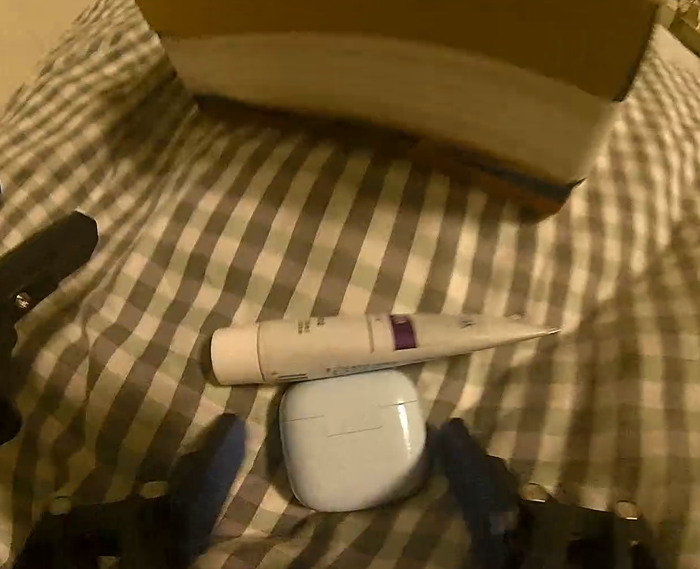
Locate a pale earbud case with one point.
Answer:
(353,448)

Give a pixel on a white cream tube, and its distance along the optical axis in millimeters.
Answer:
(373, 346), 105 millimeters

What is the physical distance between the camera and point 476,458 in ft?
0.267

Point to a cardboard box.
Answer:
(390, 22)

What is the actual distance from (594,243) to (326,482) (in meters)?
0.147

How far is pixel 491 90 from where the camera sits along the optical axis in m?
0.091

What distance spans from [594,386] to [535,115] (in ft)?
0.315

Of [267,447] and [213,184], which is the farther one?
[213,184]

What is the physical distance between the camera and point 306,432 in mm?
99

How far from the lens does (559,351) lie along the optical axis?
0.118 m

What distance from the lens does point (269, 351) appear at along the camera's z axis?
104mm

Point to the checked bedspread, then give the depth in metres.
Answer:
(286,244), 0.129 metres

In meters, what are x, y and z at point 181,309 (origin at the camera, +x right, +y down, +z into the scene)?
(-0.065, 0.008, 0.124)

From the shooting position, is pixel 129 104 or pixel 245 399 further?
pixel 129 104

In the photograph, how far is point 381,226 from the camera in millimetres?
133

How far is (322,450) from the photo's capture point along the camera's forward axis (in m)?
0.097

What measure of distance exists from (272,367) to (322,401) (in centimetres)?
1.9

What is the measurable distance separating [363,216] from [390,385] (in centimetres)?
6.5

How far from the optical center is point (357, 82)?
0.112 meters

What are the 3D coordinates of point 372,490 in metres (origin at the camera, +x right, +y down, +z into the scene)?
(0.007, 0.062, 0.094)

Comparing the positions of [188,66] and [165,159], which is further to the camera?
[165,159]
